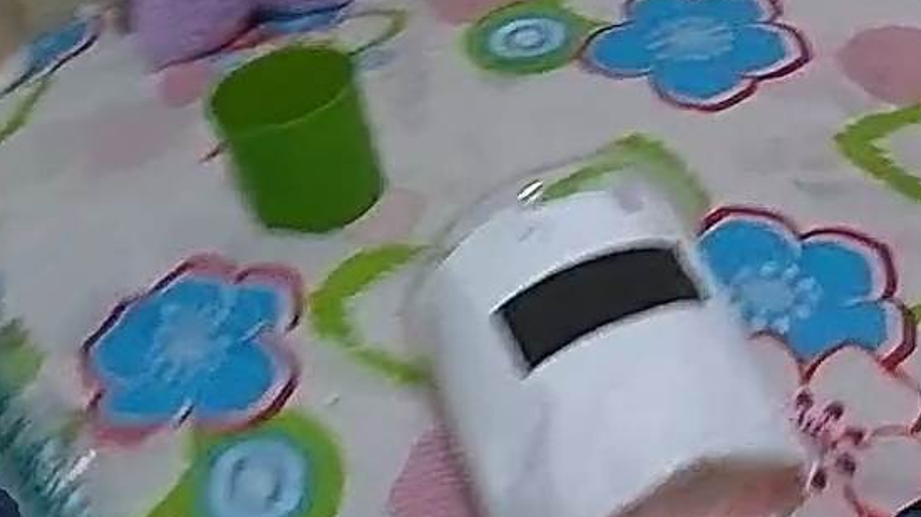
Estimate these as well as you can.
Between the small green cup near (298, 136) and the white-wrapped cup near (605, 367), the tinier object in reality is the small green cup.
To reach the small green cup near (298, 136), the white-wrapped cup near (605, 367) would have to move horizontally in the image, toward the left.
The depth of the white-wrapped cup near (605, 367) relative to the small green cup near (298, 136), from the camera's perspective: closer.
